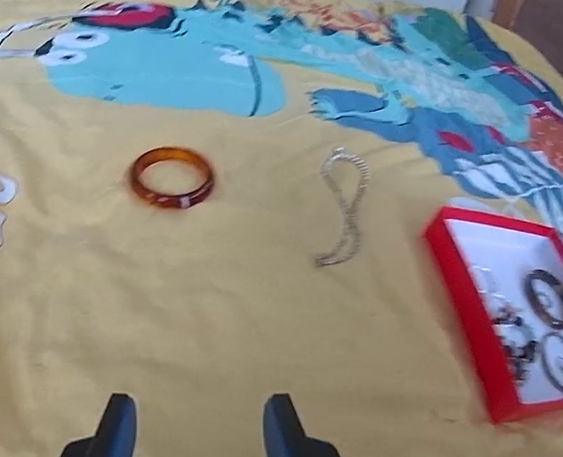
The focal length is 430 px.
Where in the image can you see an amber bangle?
(172, 178)

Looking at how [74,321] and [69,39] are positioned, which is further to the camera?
[69,39]

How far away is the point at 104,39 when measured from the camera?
0.588 metres

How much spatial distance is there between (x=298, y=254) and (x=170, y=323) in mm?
126

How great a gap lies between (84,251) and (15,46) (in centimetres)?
47.5

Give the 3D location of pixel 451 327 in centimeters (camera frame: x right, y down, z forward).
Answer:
(14.8, 7.8, 33.8)

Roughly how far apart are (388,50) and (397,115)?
34.1cm

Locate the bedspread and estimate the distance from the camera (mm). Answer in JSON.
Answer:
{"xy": [41, 313], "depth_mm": 246}

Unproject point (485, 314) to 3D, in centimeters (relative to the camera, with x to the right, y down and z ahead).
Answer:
(17.1, 6.3, 31.9)

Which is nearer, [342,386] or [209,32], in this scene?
[342,386]

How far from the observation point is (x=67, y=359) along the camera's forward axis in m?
0.229

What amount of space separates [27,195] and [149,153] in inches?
4.74

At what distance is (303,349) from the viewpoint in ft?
0.940

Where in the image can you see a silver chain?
[350,218]

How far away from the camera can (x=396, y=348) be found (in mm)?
308

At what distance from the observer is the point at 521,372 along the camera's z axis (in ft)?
1.072

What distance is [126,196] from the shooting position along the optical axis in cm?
34.8

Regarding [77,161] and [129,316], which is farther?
[77,161]

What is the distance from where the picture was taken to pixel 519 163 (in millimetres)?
633

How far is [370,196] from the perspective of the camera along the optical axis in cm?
43.6
